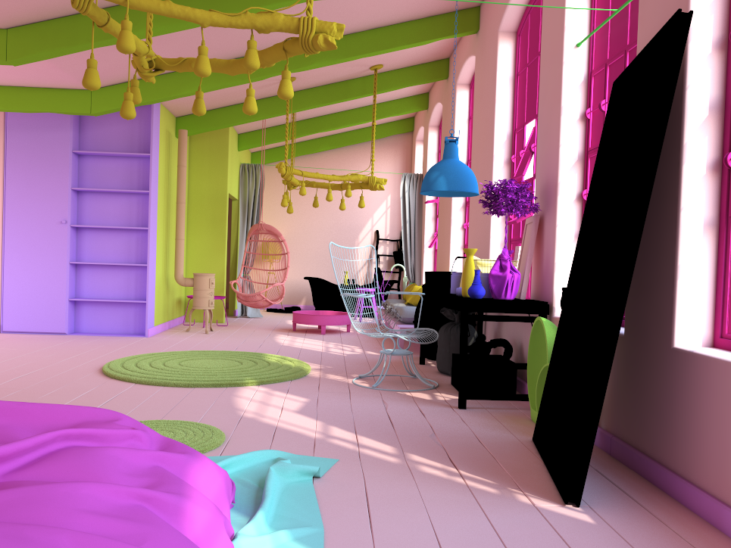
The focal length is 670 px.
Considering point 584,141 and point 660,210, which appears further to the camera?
point 584,141

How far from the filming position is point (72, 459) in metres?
2.16

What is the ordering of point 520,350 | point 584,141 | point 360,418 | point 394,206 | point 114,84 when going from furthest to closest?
point 394,206, point 114,84, point 520,350, point 584,141, point 360,418

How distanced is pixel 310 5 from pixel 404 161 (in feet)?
33.8

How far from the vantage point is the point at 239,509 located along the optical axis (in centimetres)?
282

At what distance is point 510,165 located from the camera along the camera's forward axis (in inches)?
278

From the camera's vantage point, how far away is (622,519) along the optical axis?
2871 millimetres

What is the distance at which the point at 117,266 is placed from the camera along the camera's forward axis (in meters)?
8.78

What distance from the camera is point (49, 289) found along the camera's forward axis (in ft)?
27.8

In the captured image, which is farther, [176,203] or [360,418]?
[176,203]

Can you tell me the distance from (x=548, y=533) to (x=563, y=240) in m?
2.78

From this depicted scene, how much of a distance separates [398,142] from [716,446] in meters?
11.9

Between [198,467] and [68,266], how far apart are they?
22.1ft

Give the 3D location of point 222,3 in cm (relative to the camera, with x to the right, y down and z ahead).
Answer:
(-123, -233, 578)

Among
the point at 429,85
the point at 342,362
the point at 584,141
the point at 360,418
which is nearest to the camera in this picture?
the point at 360,418

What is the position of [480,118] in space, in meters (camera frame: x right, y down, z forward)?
(1.32, -1.78, 7.70)

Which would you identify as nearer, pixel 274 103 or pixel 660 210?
pixel 660 210

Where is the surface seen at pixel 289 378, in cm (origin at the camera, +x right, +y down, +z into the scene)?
(-66, 92, 586)

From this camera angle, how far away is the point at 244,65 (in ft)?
12.9

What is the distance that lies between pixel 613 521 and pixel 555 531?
1.02ft

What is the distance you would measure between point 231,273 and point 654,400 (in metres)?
9.58

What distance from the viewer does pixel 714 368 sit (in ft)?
9.54

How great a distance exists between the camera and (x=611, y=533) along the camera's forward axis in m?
2.71
